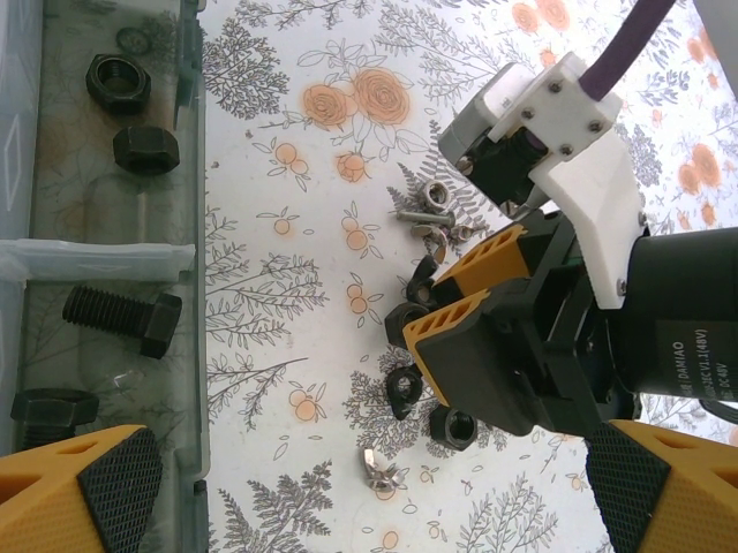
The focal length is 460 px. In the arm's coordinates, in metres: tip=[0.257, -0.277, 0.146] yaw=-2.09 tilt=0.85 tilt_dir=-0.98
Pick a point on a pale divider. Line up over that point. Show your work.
Pale divider: pixel (98, 259)
Going straight down, the gripper lands at: (244, 428)
Gap right in the image ≈ -0.064 m
Gap up in the image ≈ 0.059 m
Image right, in the arm's axes = (cos(yaw), sin(yaw)) = (cos(-2.09), sin(-2.09)) = (-0.496, -0.868)
Image up, in the arm's axes = (-sin(yaw), cos(yaw)) = (0.868, -0.496)
Move = gap right × image right + gap up × image up = -0.064 × (-0.496, -0.868) + 0.059 × (0.868, -0.496) = (0.083, 0.026) m
Goal = tip + move = (0.257, -0.277) + (0.083, 0.026) = (0.340, -0.251) m
Distance to move = √(0.083² + 0.026²) = 0.087 m
Lined up already (within 0.02 m)? 0.087 ≥ 0.02, so no
